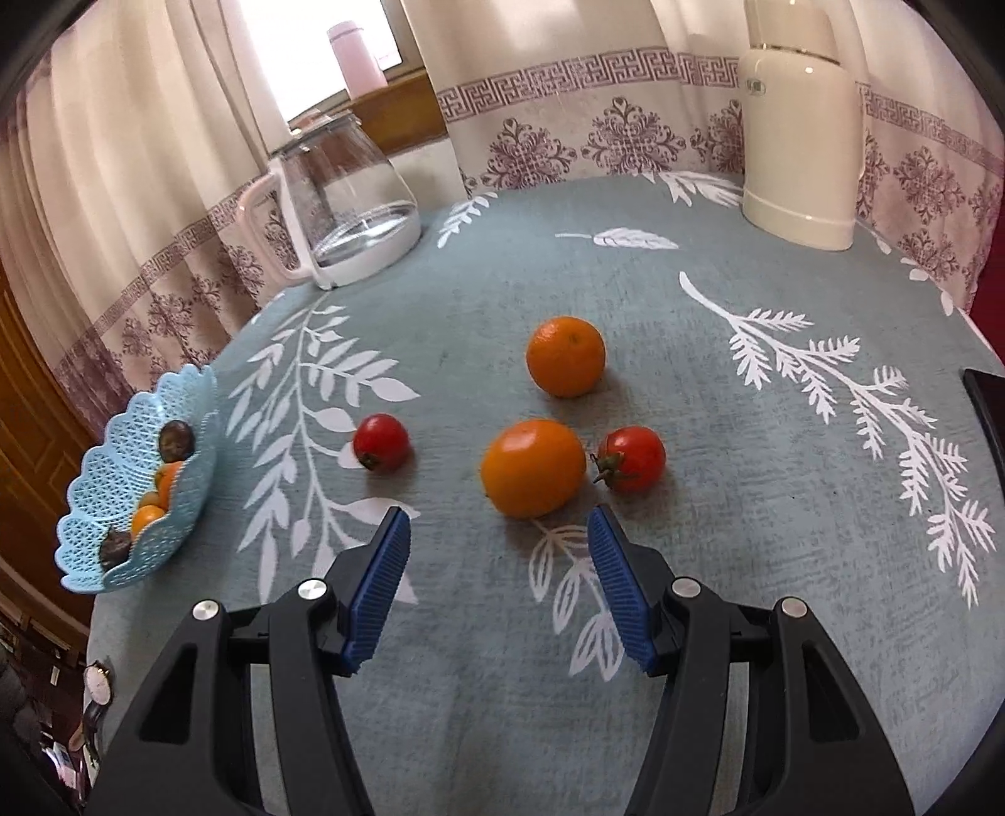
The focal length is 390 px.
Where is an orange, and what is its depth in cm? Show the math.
Pixel: (535, 463)
Opposite edges: (487, 496), (577, 439)
Size in the image = √((577 − 487)² + (496 − 439)²) = 107 px
Physical size ≈ 4.1 cm
Depth = focal length × physical size / size in the image = 390 × 4.1 / 107 = 14.9 cm
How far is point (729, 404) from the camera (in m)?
0.162
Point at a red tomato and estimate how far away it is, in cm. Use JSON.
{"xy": [629, 460], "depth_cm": 13.8}
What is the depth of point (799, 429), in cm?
14.0
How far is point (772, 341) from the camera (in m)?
0.177
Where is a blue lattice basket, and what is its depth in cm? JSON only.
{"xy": [193, 403], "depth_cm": 26.1}
